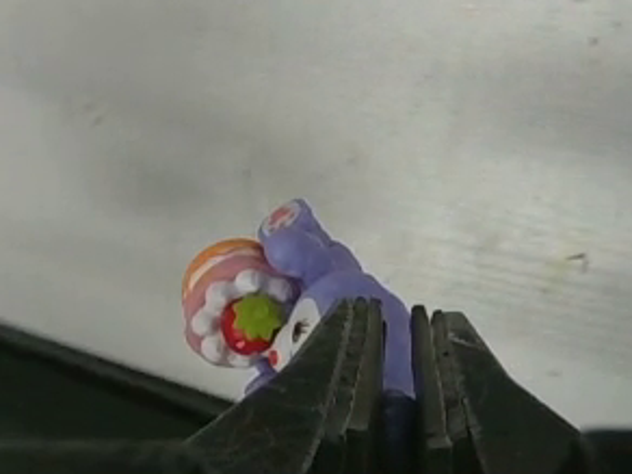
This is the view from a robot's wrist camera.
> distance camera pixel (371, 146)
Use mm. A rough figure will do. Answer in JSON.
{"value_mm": 359}
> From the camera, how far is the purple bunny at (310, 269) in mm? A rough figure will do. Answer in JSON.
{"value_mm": 189}
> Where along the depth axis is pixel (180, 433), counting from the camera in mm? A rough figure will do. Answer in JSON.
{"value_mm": 427}
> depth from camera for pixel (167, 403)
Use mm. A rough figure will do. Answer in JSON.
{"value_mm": 427}
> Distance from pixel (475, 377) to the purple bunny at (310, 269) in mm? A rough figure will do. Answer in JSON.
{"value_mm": 93}
